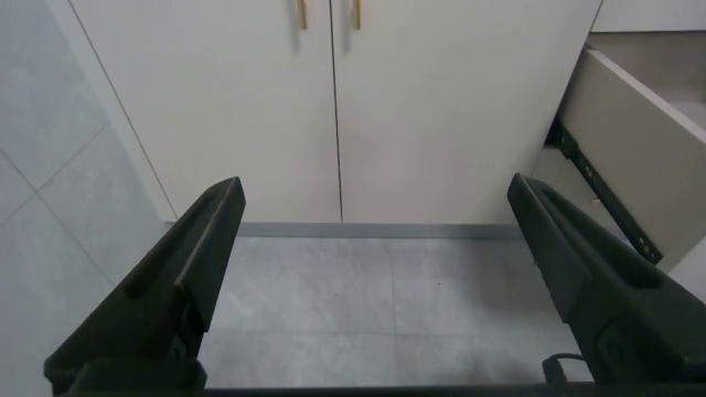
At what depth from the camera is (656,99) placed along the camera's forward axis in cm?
45.9

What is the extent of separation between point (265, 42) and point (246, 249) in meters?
0.567

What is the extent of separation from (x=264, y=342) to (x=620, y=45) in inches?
34.93

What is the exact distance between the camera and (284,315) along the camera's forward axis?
818 millimetres

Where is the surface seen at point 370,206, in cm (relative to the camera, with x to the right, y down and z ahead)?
(4.3, 0.7, 84.2)

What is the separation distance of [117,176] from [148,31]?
301mm

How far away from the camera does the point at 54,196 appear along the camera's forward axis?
1.887 ft

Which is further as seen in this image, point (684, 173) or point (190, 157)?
point (190, 157)

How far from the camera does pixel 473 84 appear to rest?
628 mm

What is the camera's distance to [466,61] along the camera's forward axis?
60.0cm

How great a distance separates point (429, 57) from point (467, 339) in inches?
22.51

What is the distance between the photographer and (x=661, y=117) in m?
0.445

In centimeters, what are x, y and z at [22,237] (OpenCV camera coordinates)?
(-48.8, 5.0, 52.3)

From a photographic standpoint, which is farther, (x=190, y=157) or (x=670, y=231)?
(x=190, y=157)

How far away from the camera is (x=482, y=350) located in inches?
29.31

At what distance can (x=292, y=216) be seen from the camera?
34.18 inches

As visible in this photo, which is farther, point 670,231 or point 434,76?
point 434,76
